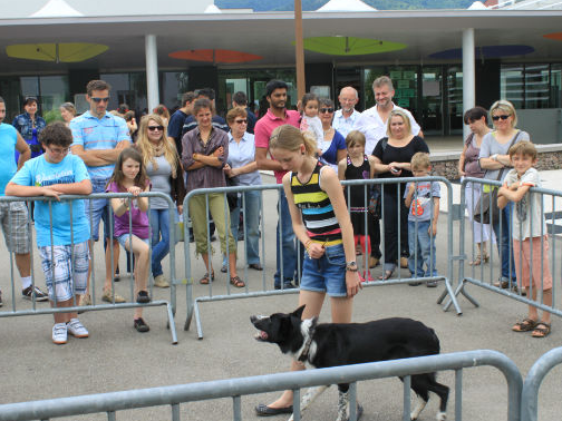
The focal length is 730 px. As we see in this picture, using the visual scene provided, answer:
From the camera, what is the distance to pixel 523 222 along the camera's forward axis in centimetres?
598

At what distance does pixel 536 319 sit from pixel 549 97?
2704 cm

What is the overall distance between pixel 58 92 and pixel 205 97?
2328cm

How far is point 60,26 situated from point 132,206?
15.3 metres

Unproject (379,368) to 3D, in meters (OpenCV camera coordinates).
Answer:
(0.32, 0.52, 2.38)

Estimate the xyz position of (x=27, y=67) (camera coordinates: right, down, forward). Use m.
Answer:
(-9.72, -5.49, 28.50)

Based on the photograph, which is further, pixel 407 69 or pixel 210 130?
pixel 407 69

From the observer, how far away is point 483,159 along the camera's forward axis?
7432mm

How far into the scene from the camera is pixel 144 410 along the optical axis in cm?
474

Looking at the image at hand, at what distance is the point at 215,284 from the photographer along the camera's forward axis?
8.03 metres

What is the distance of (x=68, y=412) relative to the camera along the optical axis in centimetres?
215

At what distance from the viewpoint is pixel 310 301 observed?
479 centimetres

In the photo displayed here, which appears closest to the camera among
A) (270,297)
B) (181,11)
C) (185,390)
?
(185,390)

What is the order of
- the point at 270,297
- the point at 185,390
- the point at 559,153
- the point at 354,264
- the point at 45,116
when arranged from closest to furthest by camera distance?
the point at 185,390 < the point at 354,264 < the point at 270,297 < the point at 559,153 < the point at 45,116

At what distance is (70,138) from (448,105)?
2624 cm

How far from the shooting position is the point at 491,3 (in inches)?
2448

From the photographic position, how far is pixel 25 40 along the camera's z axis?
2173 centimetres

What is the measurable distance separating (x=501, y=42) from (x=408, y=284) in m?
20.9

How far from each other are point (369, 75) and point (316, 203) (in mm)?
26333

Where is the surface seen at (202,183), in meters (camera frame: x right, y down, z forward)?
(-0.85, -0.30, 7.95)

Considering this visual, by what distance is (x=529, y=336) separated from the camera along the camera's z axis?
597 centimetres

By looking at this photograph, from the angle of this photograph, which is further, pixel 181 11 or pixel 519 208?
pixel 181 11
